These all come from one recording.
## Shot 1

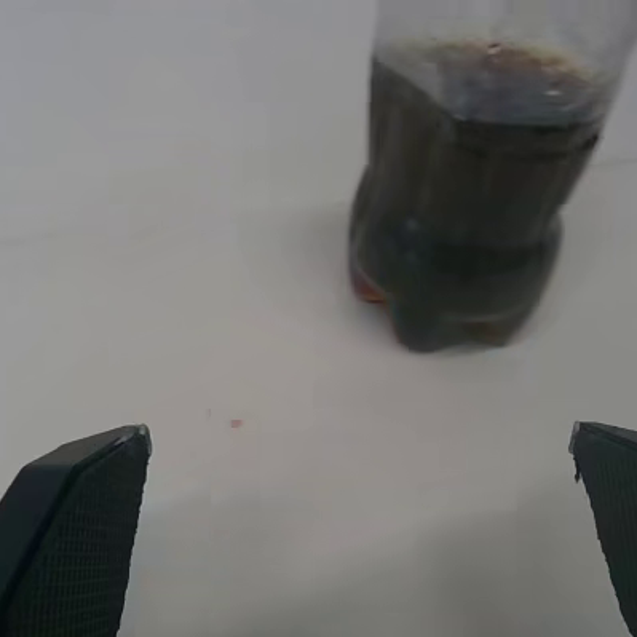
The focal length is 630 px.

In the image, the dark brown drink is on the right.
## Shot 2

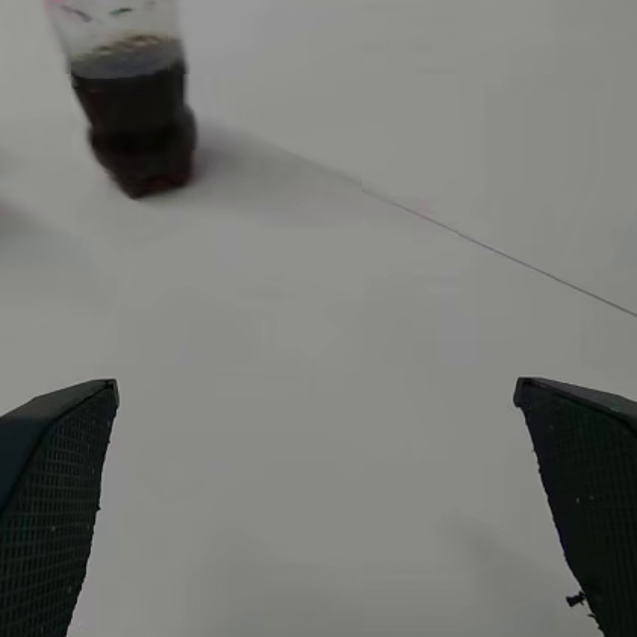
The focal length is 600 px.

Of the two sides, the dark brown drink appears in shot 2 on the left.
